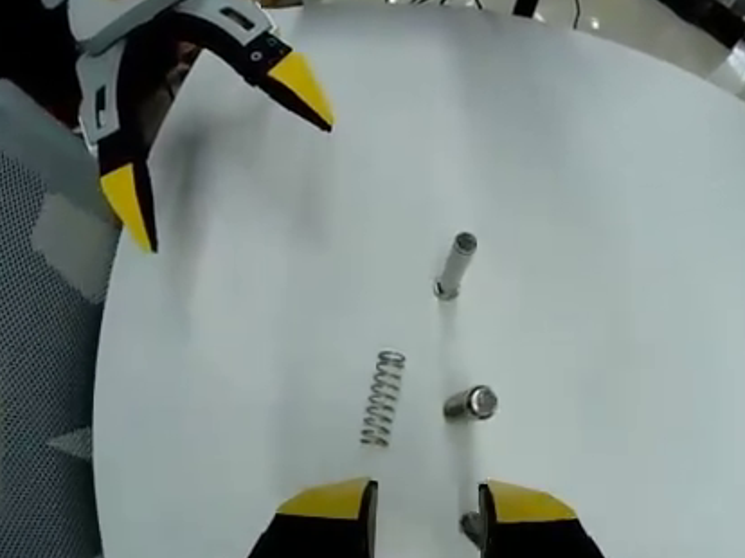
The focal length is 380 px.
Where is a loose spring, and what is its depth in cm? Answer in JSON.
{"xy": [384, 396], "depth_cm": 21.3}
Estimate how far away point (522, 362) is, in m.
0.228
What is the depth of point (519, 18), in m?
0.372
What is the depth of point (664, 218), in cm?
28.5
